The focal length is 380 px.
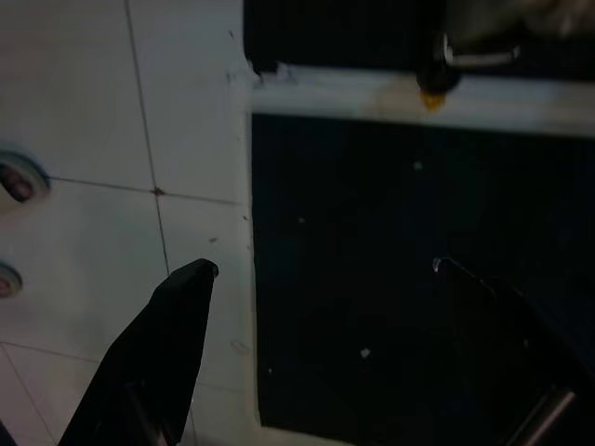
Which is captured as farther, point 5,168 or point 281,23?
point 5,168

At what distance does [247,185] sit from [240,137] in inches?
3.44

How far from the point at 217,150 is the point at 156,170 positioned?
131 mm

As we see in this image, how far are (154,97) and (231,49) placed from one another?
0.521 feet

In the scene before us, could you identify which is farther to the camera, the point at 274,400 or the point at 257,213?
the point at 274,400

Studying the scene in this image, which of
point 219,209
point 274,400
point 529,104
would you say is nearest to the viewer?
point 529,104

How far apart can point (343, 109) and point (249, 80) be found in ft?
0.479

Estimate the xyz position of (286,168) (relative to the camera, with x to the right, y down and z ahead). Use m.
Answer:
(-0.023, -0.087, 0.628)

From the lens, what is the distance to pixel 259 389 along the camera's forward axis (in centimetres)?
96.1

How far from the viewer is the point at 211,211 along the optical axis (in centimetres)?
70.5

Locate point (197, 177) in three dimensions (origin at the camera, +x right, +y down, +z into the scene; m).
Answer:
(-0.183, -0.079, 0.672)

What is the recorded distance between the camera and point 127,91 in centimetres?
61.6

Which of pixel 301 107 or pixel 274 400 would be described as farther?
pixel 274 400

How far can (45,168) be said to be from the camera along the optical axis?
2.389 feet

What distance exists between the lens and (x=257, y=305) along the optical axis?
2.643 ft

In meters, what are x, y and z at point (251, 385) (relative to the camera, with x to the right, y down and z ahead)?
(-0.125, 0.416, 0.960)

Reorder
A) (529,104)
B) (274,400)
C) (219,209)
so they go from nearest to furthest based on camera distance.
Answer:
(529,104) → (219,209) → (274,400)

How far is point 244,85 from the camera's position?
56.8 cm

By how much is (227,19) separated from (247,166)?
0.727ft

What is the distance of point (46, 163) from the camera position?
2.369ft

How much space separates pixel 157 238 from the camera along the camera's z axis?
0.765 m

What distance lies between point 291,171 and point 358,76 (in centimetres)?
18.2

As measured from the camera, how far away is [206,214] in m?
0.711
